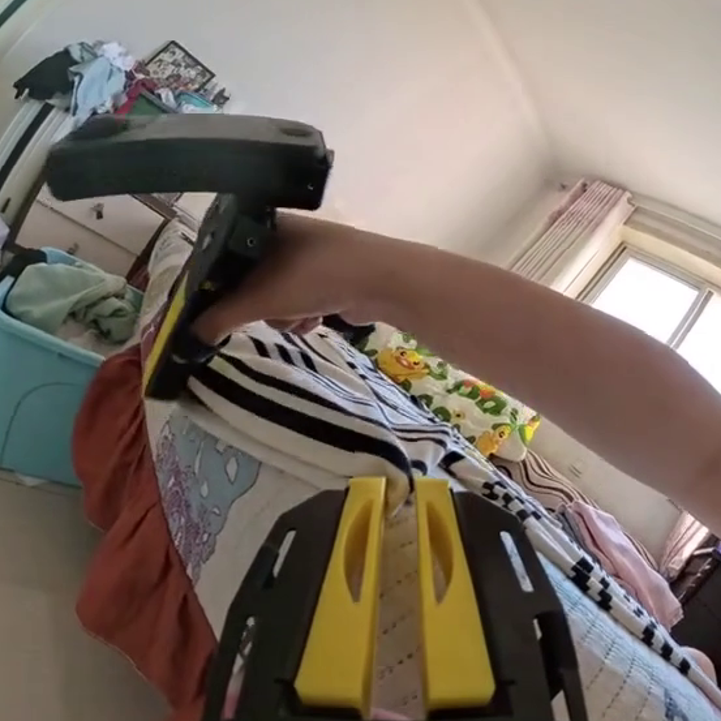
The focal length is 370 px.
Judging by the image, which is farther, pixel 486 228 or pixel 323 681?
pixel 486 228

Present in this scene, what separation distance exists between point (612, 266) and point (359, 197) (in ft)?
7.972

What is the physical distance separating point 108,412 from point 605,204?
159.53 inches

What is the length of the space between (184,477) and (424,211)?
10.625 ft

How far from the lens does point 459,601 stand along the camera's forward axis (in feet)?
0.213

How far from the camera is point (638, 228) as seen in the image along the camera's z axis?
2.837m

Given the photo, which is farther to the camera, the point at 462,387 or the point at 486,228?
the point at 486,228

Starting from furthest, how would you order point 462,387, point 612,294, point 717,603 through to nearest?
point 612,294 > point 462,387 > point 717,603

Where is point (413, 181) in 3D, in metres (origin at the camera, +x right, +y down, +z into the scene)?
(0.409, -1.543, 2.996)

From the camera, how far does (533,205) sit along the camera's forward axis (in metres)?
3.609

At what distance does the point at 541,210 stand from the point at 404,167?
163.4 centimetres

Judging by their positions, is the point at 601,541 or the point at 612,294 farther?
the point at 612,294

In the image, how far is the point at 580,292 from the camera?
311.7cm

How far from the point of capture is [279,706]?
0.145ft

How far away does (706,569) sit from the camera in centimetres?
99.6

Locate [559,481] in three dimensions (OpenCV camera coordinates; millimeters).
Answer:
(1287, 722, 2023)

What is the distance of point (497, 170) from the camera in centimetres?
324.3

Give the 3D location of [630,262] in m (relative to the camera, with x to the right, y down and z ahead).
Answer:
(2.568, -1.149, 3.014)

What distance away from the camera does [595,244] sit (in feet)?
9.669

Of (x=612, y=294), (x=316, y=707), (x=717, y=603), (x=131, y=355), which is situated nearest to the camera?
(x=316, y=707)

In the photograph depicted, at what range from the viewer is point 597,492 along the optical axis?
211.1 cm

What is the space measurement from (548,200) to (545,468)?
2985 millimetres

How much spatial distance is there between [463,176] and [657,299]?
205.5 cm
